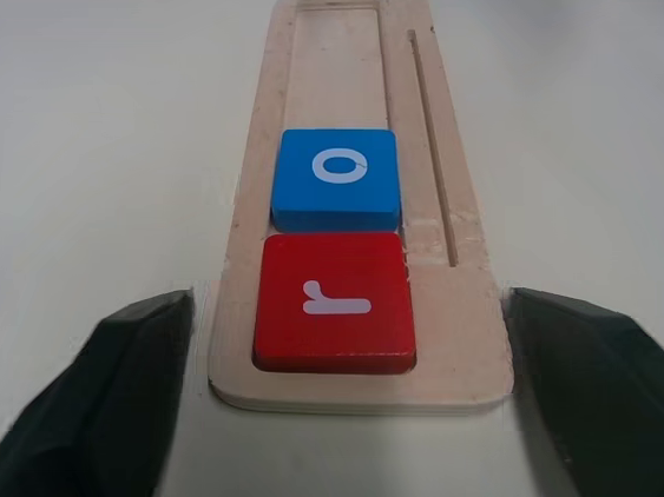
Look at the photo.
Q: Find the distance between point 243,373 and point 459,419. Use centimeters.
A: 4.2
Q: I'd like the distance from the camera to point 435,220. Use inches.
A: 4.3
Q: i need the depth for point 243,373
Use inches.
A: 3.4
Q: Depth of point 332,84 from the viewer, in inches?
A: 5.9
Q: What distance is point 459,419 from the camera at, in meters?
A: 0.089
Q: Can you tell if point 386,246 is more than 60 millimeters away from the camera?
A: yes
